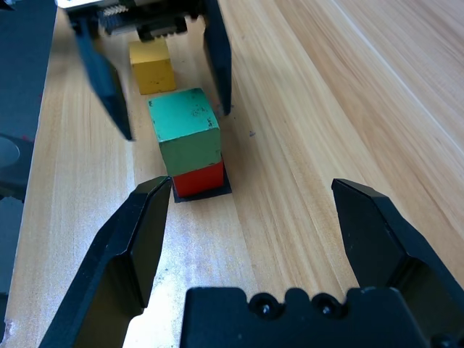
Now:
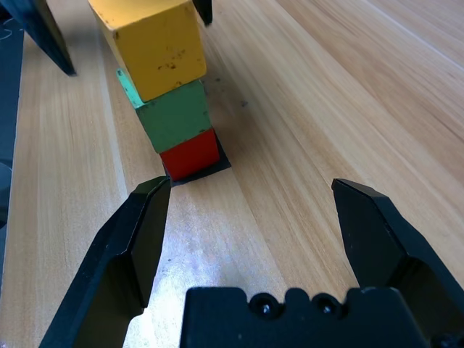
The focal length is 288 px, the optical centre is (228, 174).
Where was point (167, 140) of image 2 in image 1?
[182, 166]
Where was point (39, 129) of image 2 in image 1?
[60, 124]
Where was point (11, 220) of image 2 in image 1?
[27, 208]
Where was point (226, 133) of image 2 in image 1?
[232, 159]
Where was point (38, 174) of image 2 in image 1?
[55, 168]
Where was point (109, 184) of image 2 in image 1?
[120, 190]
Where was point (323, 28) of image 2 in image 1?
[335, 72]
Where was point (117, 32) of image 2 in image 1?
moved
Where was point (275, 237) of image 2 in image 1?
[261, 264]
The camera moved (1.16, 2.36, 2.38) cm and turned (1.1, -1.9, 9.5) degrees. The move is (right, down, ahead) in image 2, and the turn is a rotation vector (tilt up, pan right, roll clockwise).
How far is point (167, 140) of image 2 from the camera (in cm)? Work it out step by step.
Same point in image 1: (182, 166)
Lens distortion: small
Corrected for the turn = (182, 166) rotated by (-1.1, 1.9, -9.5) degrees = (191, 178)
Shift in y = 178 - 140 = 38 px
Pixels from centre = 178 - 174 = 4 px
Depth = (focal length · move down - pixels from centre · move ahead) / shift = (288 · 2.36 - 4 · 2.38) / 38 = (679.68 - 9.52) / 38 = 670.16 / 38 = 17.6 cm
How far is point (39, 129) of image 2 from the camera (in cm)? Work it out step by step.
Same point in image 1: (60, 124)
Lens distortion: small
Corrected for the turn = (60, 124) rotated by (-1.1, 1.9, -9.5) degrees = (68, 158)
Shift in x = 68 - 39 = 29 px
Pixels from centre = 68 - 228 = -160 px
Depth = (focal length · move right - pixels from centre · move ahead) / shift = (288 · 1.16 - (-160) · 2.38) / 29 = (334.08 - (-380.8)) / 29 = 714.88 / 29 = 24.7 cm
